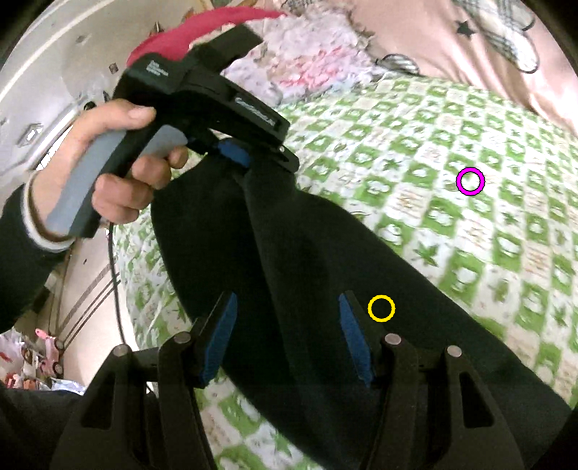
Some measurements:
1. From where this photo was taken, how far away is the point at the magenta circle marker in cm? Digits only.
19
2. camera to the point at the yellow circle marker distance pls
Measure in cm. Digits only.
14
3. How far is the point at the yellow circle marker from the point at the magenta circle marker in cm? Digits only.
19
